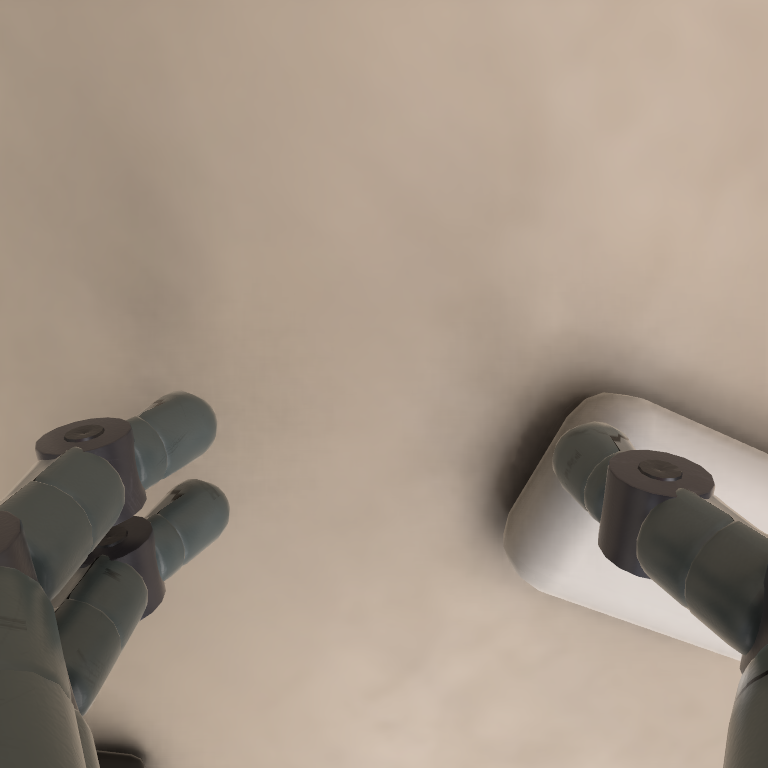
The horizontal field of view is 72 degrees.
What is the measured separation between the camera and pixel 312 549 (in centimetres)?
17.5

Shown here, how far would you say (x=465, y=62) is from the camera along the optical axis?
0.422 feet

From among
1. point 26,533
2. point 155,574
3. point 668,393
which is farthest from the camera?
point 668,393

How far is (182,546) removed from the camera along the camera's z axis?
0.12 meters

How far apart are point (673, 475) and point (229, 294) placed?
11.5 cm

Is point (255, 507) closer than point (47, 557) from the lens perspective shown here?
No

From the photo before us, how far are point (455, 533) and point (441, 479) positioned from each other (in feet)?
0.07

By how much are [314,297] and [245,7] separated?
0.226 feet

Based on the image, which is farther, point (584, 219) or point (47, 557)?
point (584, 219)

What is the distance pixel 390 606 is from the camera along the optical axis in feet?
0.61

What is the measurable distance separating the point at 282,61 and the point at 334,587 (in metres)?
0.16

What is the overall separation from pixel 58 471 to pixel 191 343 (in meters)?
0.07

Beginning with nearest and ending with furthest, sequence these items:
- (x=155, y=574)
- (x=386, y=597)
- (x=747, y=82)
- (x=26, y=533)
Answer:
(x=26, y=533), (x=155, y=574), (x=747, y=82), (x=386, y=597)

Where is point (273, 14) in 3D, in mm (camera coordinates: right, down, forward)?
(-26, -86, 124)

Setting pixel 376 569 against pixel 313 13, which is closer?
pixel 313 13

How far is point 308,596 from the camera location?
182 millimetres

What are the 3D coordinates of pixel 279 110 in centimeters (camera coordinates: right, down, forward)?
(-2.6, -6.7, 13.0)

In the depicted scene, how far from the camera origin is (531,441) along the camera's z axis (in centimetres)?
16.5

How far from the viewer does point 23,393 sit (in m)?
0.15

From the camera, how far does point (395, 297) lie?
0.485 feet

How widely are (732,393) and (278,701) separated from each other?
0.622 ft

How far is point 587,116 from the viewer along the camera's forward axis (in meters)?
0.13

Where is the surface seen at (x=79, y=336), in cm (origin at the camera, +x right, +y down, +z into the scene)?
(-8.5, -1.3, 14.7)
